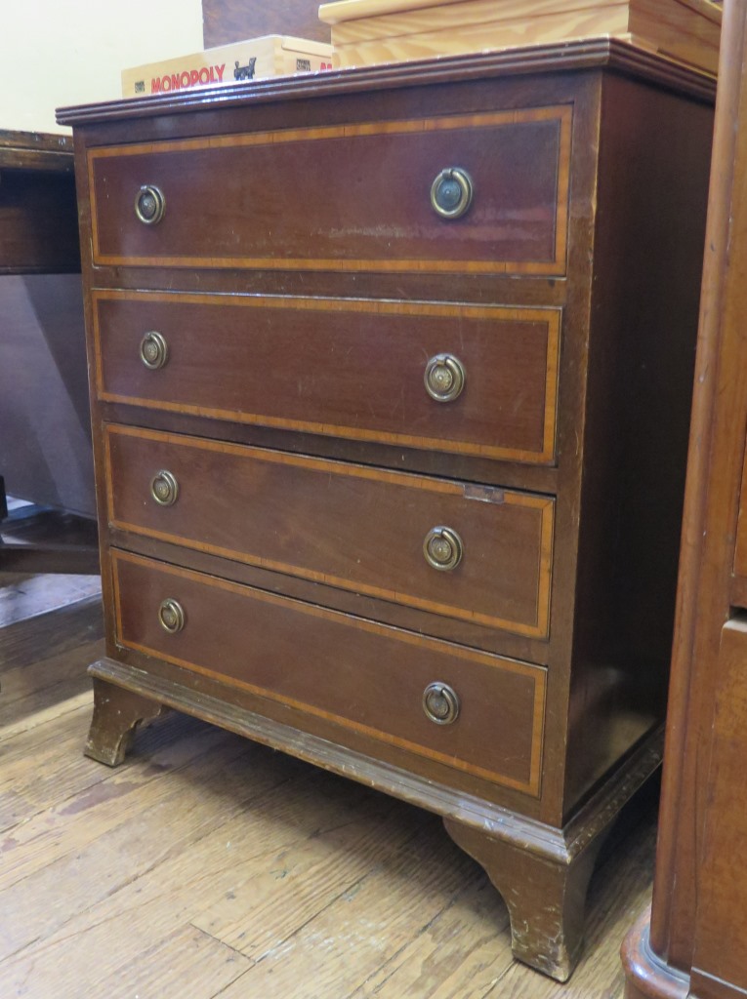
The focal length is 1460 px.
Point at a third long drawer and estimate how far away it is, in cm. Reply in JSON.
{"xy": [340, 525], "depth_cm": 143.2}
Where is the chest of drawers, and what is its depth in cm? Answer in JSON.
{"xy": [402, 432], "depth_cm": 135.2}
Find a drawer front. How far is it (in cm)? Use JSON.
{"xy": [344, 198], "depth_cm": 133.8}
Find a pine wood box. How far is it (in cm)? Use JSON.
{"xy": [228, 65], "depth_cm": 155.8}
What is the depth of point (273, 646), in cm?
153.4
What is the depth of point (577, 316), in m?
1.24
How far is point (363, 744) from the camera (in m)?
1.48
